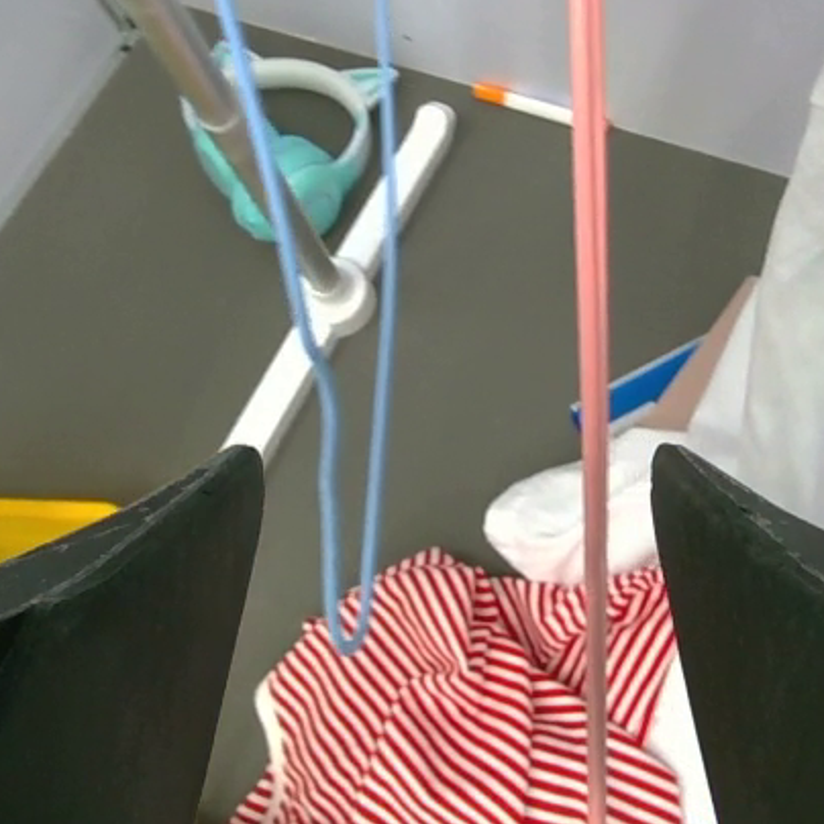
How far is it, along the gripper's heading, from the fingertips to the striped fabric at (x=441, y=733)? around 0.045 metres
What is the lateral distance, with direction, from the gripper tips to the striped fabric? left by 0.015 metres
